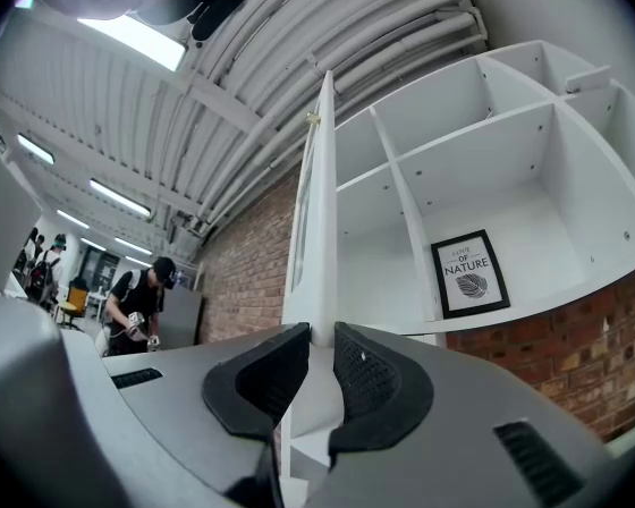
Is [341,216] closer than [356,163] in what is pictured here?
Yes

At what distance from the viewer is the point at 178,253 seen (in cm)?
335.2

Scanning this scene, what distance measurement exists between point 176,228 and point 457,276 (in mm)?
3763

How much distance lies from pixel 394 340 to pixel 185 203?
3172 millimetres

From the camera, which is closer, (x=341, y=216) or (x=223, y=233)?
(x=341, y=216)

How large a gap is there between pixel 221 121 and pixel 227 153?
0.376m

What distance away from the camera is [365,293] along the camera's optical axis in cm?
50.7

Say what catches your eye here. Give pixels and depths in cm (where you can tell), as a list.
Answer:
- door [316, 214]: 13.3 cm
- person [144, 304]

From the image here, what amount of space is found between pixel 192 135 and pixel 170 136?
11.57 inches

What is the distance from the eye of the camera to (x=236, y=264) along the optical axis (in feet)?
4.972

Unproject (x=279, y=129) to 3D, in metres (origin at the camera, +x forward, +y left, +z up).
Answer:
(1.272, 0.337, 1.084)

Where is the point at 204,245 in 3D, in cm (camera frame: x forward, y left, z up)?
(302.7, 221.7, 13.9)

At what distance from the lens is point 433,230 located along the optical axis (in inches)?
16.70

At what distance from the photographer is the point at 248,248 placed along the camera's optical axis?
143.3 cm

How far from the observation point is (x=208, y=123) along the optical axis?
125.2 cm

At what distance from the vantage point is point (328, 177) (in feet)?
0.452

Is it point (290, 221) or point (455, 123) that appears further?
point (290, 221)

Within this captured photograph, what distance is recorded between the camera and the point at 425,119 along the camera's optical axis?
42.2 cm
